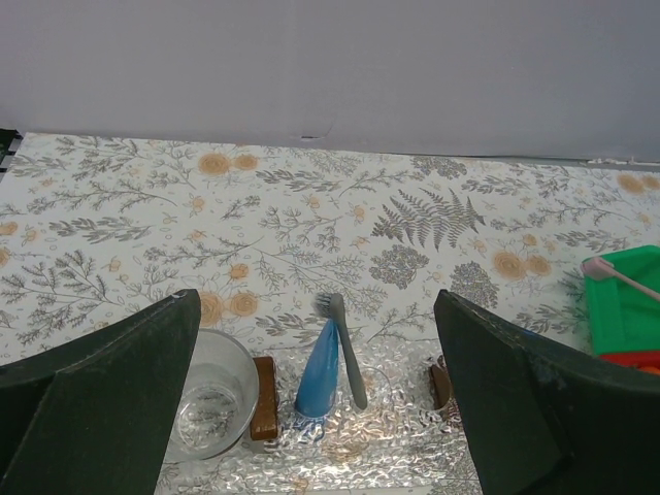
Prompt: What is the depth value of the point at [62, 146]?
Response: 0.502 metres

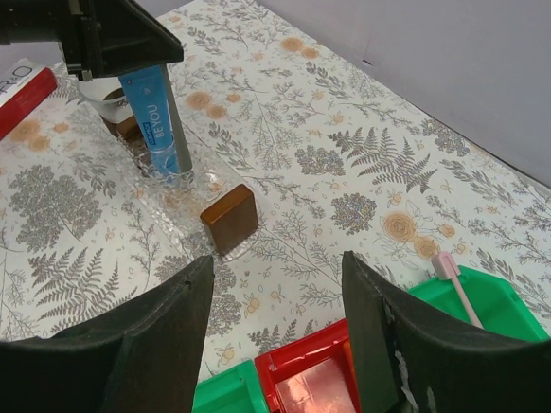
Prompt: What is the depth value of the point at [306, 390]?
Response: 0.361 metres

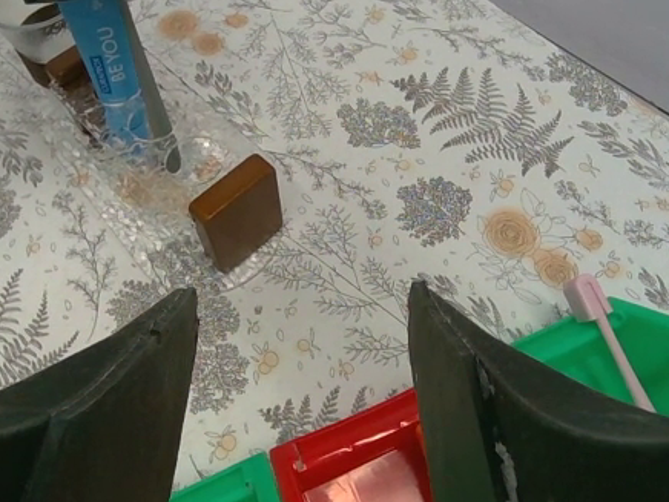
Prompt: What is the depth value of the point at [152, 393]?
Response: 0.106 metres

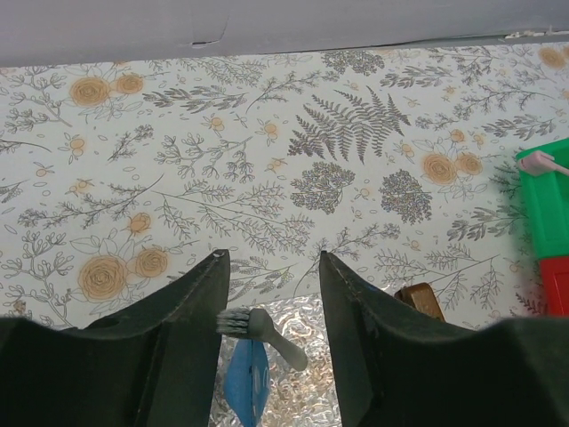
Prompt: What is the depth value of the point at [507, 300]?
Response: 0.339 metres

